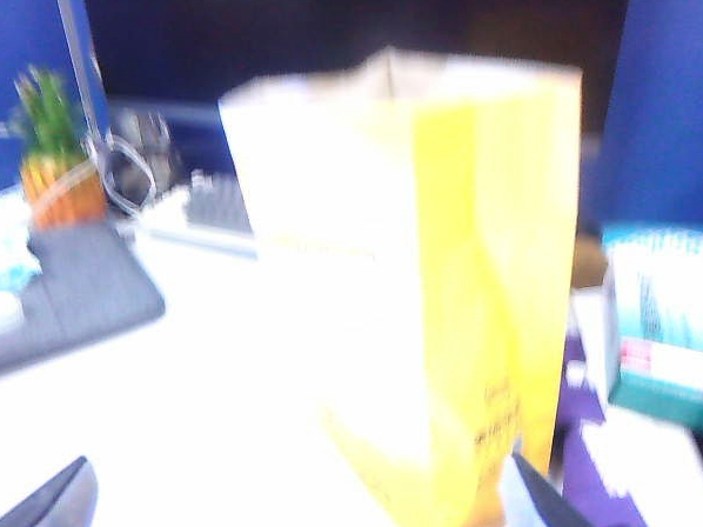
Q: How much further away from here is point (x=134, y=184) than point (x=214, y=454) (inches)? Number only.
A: 15.2
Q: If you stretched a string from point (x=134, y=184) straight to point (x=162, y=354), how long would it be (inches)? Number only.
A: 14.6
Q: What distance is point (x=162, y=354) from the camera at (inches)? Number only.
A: 20.8
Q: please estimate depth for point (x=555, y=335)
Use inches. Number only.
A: 11.4
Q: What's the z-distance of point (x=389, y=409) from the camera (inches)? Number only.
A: 11.8
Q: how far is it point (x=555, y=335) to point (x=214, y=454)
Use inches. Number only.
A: 10.7
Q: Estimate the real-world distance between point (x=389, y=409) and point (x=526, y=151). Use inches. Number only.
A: 6.1
